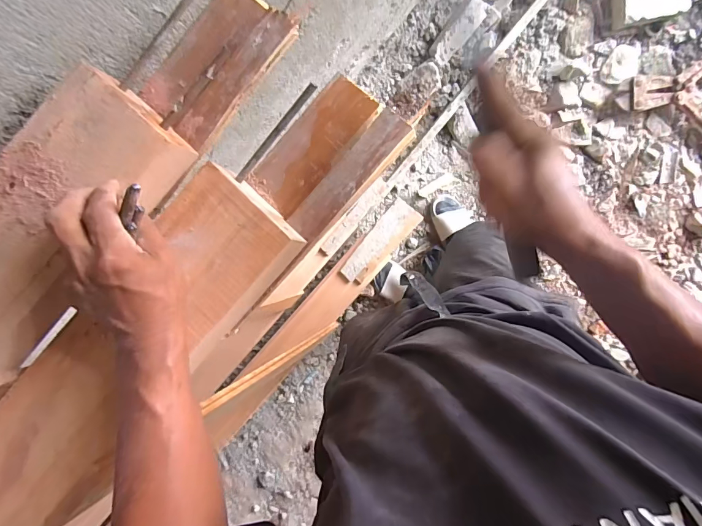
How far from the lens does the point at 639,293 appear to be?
0.24 metres

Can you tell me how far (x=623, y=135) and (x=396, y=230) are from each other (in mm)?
774

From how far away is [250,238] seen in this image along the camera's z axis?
13.62 inches

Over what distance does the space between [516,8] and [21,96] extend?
1251 millimetres

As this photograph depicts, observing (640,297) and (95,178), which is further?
(95,178)

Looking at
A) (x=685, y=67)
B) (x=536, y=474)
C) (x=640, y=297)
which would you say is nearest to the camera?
(x=536, y=474)

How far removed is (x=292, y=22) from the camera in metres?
0.35

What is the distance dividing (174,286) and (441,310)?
0.31 meters

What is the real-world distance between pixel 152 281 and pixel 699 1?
1624mm

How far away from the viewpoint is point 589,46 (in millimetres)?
1111

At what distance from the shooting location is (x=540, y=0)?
3.515 feet

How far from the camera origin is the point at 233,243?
0.35m

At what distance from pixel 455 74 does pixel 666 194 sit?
76.0 cm

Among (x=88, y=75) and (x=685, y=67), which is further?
(x=685, y=67)

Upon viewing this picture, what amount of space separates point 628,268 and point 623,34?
4.286ft

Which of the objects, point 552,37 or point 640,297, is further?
point 552,37

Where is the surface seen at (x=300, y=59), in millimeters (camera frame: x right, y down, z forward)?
(-95, -391, 731)

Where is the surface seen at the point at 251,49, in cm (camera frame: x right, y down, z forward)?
(-9.1, -19.9, 35.8)

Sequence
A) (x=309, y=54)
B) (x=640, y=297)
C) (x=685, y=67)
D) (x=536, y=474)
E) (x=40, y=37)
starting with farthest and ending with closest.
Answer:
(x=685, y=67)
(x=309, y=54)
(x=40, y=37)
(x=640, y=297)
(x=536, y=474)

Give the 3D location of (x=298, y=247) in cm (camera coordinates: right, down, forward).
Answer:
(-4.8, -1.5, 37.5)

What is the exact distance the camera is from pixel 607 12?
108.2cm

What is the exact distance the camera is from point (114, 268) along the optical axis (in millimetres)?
293

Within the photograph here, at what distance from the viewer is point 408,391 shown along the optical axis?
310 millimetres
